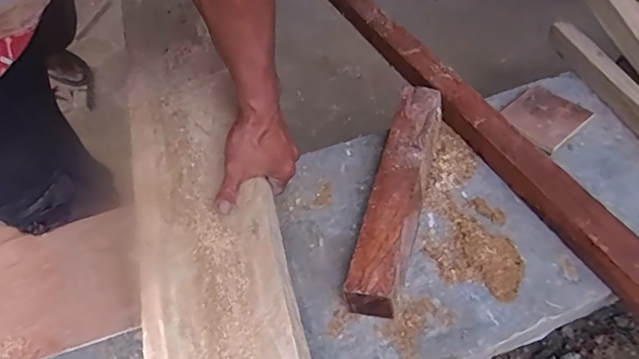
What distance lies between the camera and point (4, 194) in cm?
52.8

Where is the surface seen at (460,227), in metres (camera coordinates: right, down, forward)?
(0.182, 0.062, 0.599)

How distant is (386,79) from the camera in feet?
4.99

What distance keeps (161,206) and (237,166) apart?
10.4 centimetres

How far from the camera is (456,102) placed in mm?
690

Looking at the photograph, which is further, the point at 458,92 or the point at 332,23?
the point at 332,23

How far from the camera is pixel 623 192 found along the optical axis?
24.82 inches

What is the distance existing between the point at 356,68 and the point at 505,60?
1.757ft

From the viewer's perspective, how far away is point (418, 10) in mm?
2004

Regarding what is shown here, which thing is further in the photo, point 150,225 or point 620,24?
point 620,24

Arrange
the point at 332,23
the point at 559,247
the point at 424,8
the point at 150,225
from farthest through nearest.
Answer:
the point at 424,8 → the point at 332,23 → the point at 559,247 → the point at 150,225

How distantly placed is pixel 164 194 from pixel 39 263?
0.688 feet

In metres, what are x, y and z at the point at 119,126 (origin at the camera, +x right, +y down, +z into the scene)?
(-0.647, -0.171, 1.504)

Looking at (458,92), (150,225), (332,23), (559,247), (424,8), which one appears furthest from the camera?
(424,8)

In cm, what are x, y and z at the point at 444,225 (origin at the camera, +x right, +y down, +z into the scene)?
(16.3, 6.0, 60.6)

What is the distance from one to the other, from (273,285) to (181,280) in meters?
0.10

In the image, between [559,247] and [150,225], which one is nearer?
[150,225]

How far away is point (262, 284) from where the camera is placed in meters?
0.44

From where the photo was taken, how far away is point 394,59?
2.615ft

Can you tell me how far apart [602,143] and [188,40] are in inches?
24.52

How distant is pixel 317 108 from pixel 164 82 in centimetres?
96.2

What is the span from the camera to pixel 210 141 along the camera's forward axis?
525 mm

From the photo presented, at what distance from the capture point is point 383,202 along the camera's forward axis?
56.4 centimetres
